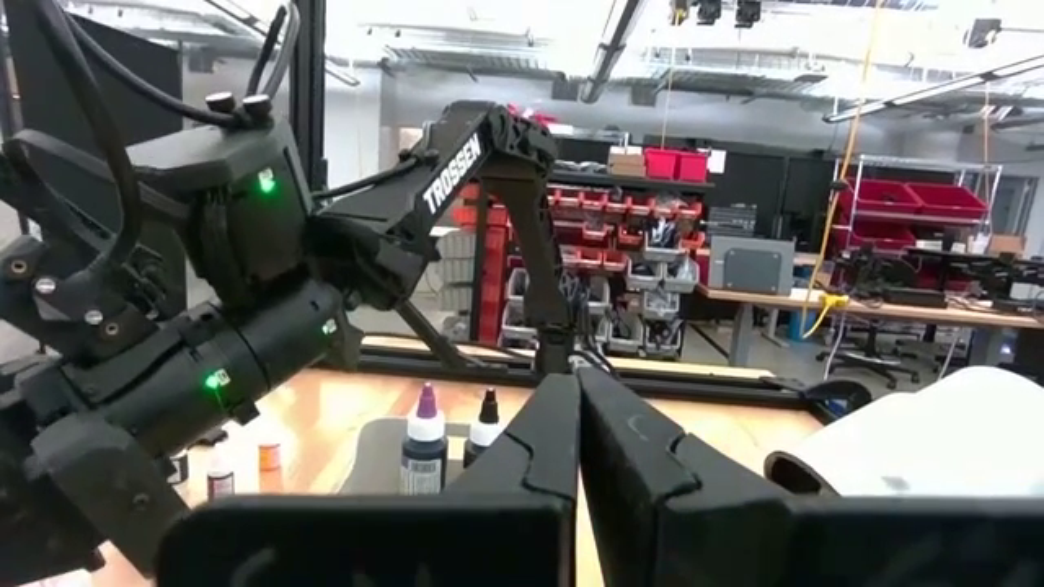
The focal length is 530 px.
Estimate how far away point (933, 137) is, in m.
4.465
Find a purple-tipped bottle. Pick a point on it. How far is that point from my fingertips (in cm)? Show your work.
Where the fingertips would meet: at (576, 385), depth ≈ 10.9 cm
Purple-tipped bottle: at (426, 445), depth ≈ 38.5 cm
Forward = object depth - fingertip depth = 38.5 - 10.9 = 27.6 cm
Right of the fingertips ≈ -8.2 cm
Down from the fingertips ≈ 9.1 cm
Straight-line distance = √(forward² + right² + down²) = √(27.6² + (-8.2)² + 9.1²) = 30.2 cm
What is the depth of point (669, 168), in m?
2.217
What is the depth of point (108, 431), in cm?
17.8
